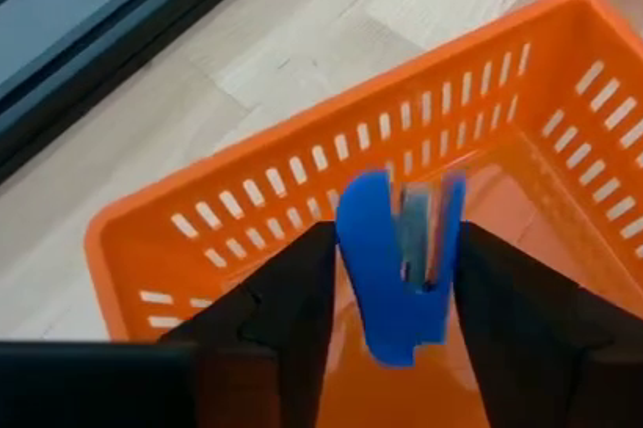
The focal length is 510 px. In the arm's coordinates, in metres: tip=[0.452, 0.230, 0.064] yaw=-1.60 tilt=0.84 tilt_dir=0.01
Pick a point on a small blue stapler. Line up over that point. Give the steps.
Small blue stapler: pixel (399, 267)
Spot straight below the gripper: (391, 243)
Gap right in the picture ≈ 0.000 m
Gap up in the picture ≈ -0.008 m
Picture right, in the arm's axes = (cos(yaw), sin(yaw)) = (cos(-1.60), sin(-1.60)) = (-0.029, -1.000)
Picture up, in the arm's axes = (-sin(yaw), cos(yaw)) = (1.000, -0.029)
Move = gap right × picture right + gap up × picture up = 0.000 × (-0.029, -1.000) + (-0.008) × (1.000, -0.029) = (-0.008, 0.000) m
New position = tip + move = (0.452, 0.230) + (-0.008, 0.000) = (0.444, 0.230) m
Distance to move = √((-0.008)² + 0.000²) = 0.008 m
Lined up before the move (within 0.02 m)? 0.008 < 0.02, so yes
